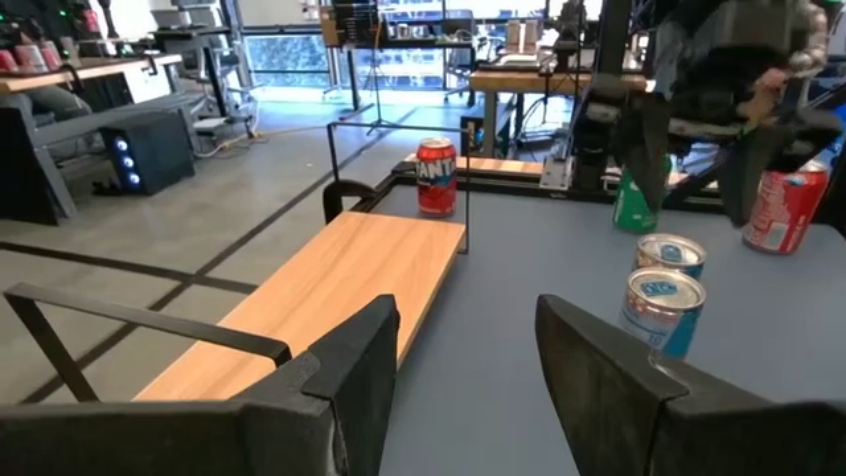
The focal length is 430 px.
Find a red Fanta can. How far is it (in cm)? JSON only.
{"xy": [436, 151], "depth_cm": 68.2}
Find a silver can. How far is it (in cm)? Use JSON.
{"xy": [670, 251], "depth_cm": 35.7}
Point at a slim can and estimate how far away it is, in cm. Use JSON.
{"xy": [636, 218], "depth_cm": 65.3}
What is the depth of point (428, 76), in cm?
439.4
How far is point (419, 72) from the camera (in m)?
4.39
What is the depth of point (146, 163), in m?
2.93
